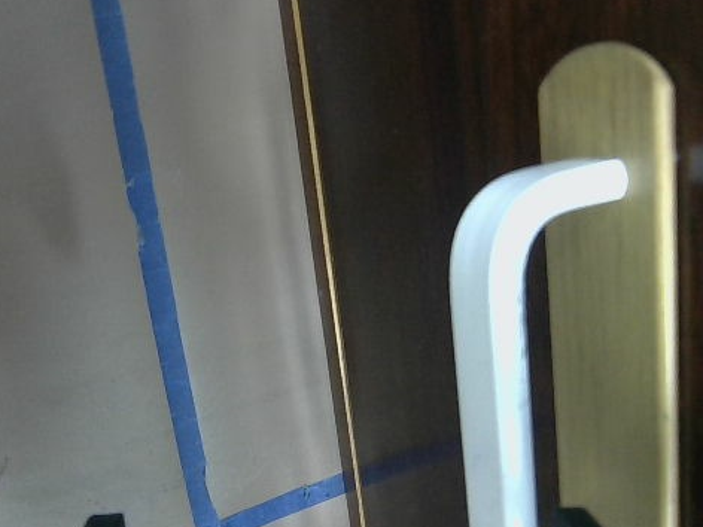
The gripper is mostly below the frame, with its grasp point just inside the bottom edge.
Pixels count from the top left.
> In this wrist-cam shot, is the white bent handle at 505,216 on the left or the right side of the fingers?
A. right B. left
A
